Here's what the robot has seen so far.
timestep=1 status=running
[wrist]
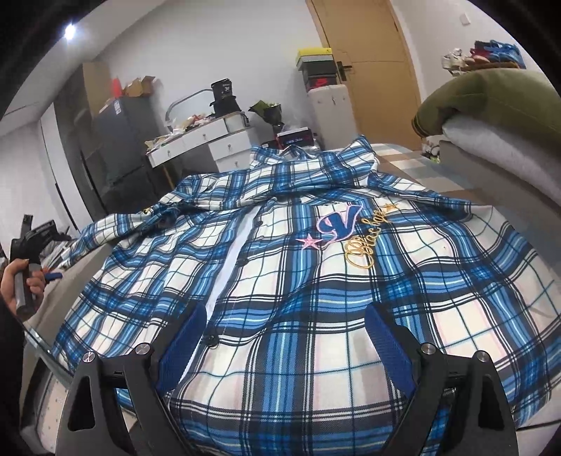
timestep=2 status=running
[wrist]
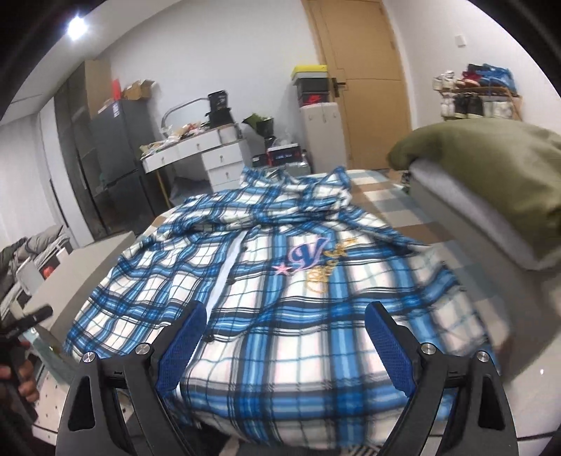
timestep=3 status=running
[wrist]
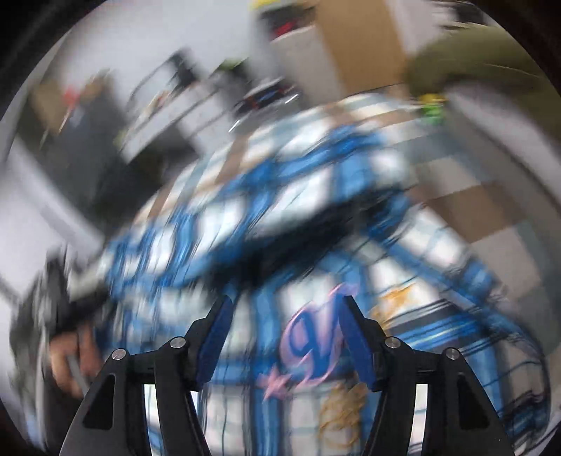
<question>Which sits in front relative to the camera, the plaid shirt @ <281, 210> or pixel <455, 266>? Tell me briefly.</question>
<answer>It's pixel <455, 266>.</answer>
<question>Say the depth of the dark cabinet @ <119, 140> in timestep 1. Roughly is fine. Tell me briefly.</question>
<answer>Looks like 138 centimeters.</answer>
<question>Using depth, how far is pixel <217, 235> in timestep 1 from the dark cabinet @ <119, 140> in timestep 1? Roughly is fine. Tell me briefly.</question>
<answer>roughly 203 centimeters</answer>
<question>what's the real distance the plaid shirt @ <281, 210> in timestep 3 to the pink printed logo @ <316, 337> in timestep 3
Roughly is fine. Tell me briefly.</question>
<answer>I'd say 16 centimeters.</answer>
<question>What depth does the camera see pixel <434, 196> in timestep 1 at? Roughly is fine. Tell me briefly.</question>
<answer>21 centimeters, roughly.</answer>
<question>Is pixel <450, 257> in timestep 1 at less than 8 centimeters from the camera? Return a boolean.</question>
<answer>false</answer>
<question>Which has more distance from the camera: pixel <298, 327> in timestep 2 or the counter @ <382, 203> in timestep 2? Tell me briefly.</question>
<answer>It's the counter @ <382, 203> in timestep 2.</answer>
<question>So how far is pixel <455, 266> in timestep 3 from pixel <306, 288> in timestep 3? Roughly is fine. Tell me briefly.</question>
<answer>Looks like 13 centimeters.</answer>
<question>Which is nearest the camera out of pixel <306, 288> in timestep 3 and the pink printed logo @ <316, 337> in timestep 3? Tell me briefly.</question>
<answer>The pink printed logo @ <316, 337> in timestep 3.</answer>
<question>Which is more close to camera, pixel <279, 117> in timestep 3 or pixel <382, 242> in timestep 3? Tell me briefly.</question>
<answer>Pretty sure it's pixel <382, 242> in timestep 3.</answer>
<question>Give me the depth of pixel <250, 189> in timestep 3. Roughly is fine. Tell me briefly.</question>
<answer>32 centimeters from the camera.</answer>
